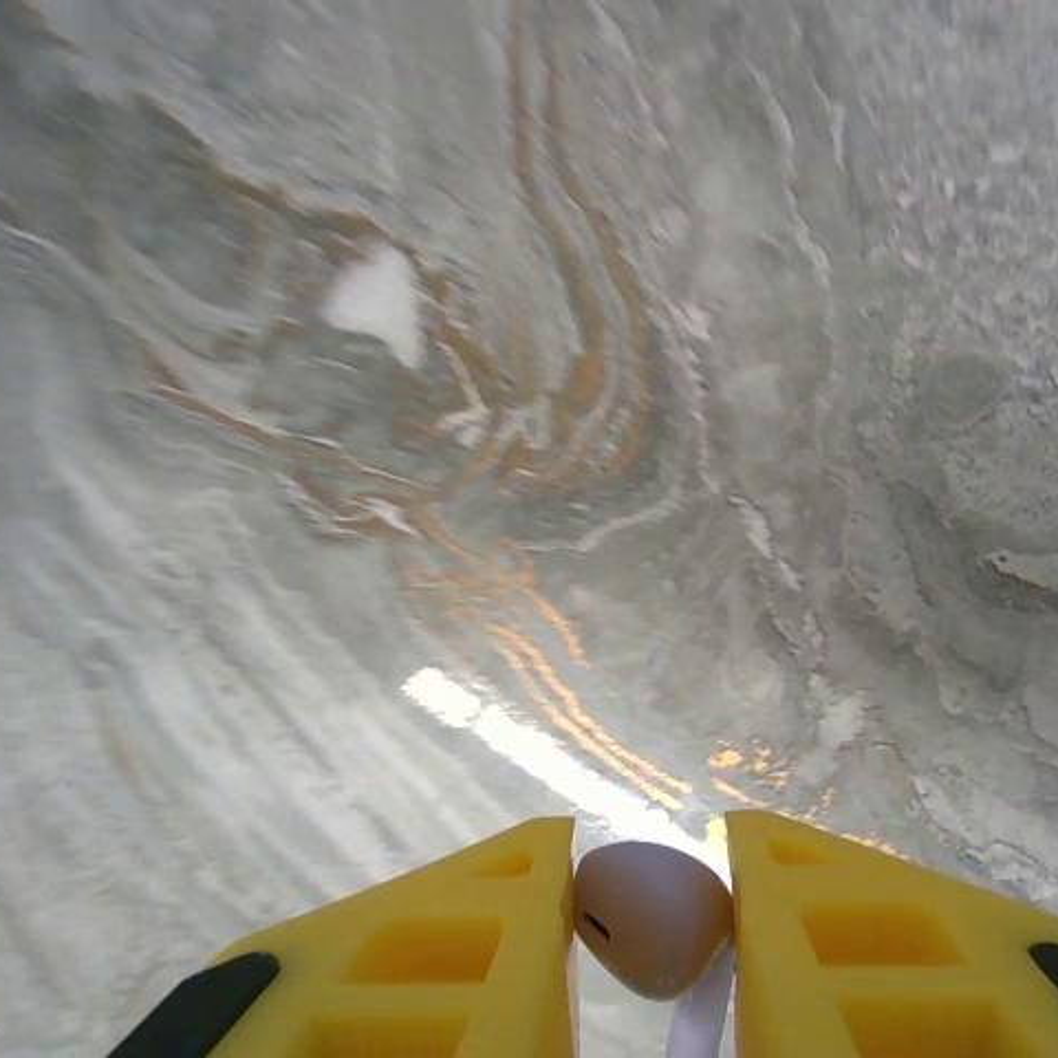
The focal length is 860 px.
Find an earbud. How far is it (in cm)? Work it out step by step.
Position in the image: (651, 904)
Opposite edges: (606, 966), (686, 855)
Apparent size = √((686 - 606)² + (966 - 855)²) = 137 px
Real size ≈ 1.4 cm
Depth = focal length · real size / apparent size = 860 · 1.4 / 137 = 8.8 cm
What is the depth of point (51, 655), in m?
0.185
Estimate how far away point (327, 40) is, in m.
0.149
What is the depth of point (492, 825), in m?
0.154
